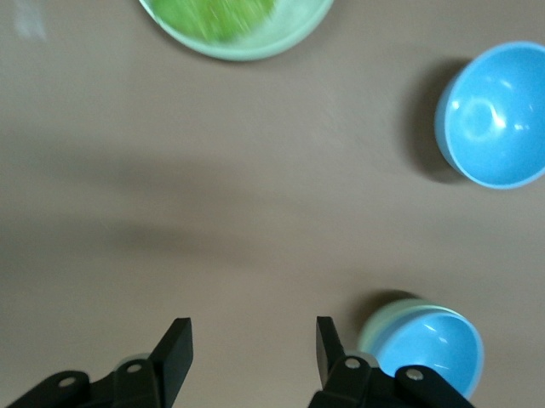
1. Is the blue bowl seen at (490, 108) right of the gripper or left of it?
right
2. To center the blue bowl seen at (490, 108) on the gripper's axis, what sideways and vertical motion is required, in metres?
right by 0.242 m, up by 0.152 m
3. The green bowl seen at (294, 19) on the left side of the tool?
no
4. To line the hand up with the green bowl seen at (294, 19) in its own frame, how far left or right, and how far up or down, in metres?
right by 0.028 m, up by 0.227 m
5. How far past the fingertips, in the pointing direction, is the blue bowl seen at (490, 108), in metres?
0.202 m
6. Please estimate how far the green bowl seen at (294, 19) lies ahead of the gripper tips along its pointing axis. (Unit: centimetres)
16.6 cm
